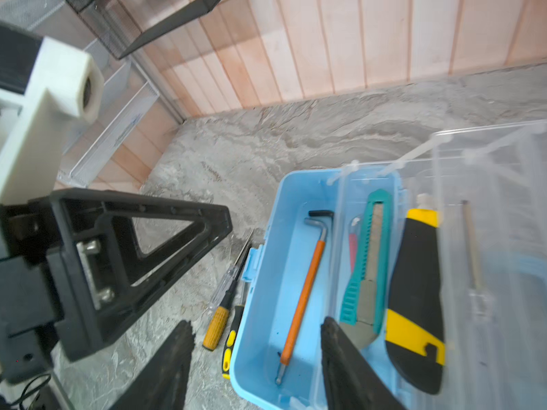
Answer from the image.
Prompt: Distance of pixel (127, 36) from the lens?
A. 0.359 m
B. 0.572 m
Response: B. 0.572 m

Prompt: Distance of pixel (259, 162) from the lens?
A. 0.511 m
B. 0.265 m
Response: A. 0.511 m

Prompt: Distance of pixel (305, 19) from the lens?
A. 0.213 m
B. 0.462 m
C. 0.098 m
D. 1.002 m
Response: B. 0.462 m

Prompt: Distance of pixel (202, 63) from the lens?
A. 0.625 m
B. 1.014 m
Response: A. 0.625 m

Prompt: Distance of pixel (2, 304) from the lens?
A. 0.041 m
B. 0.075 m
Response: B. 0.075 m

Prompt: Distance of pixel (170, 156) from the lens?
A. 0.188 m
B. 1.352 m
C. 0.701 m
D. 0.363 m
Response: C. 0.701 m

